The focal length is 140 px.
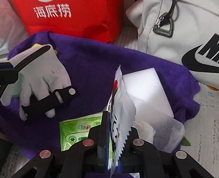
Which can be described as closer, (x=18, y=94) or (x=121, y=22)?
(x=18, y=94)

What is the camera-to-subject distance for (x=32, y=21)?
0.250 metres

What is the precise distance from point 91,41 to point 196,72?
0.190 m

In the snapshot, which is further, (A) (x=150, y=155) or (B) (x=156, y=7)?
(B) (x=156, y=7)

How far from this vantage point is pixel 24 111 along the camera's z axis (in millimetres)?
175

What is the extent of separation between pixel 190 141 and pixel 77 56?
0.245 m

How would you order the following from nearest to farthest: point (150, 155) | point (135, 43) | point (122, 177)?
1. point (150, 155)
2. point (122, 177)
3. point (135, 43)

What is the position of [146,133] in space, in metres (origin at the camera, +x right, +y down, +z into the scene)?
(0.039, 0.048, 0.137)

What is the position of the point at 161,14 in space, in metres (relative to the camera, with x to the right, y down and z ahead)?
(0.081, -0.116, 0.181)

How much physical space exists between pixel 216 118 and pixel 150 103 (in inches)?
5.34

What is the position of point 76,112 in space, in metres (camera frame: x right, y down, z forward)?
(-0.049, 0.036, 0.201)

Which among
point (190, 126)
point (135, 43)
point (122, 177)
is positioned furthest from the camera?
point (135, 43)

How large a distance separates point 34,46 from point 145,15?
228 millimetres

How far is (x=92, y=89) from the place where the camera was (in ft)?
0.725

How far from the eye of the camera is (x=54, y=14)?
218 mm

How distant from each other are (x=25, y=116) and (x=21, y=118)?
0.035 ft

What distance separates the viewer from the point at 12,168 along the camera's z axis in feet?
0.510

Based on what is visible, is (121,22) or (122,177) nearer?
(122,177)

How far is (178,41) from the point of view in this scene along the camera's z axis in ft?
0.588

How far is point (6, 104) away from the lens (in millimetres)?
170

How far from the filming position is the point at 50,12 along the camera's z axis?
0.216 metres

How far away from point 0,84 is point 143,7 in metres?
0.243

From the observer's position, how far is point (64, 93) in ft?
0.672
